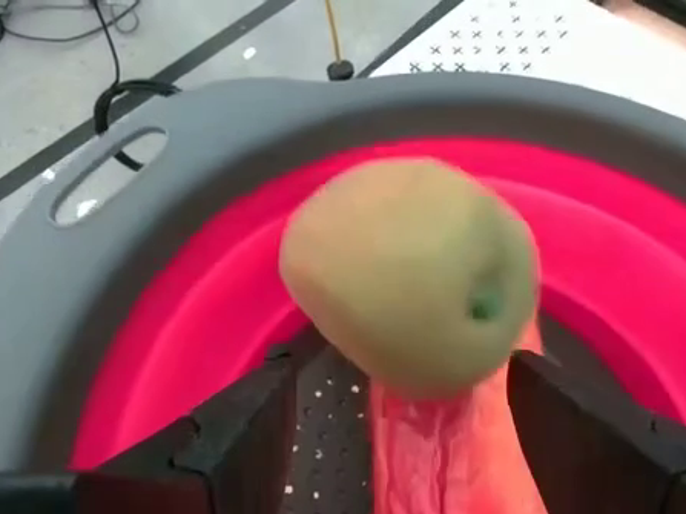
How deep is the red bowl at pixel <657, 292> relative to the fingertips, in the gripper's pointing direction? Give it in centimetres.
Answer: Approximately 4 cm.
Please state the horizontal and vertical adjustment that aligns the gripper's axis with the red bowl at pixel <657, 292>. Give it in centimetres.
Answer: 8 cm right, 0 cm up.
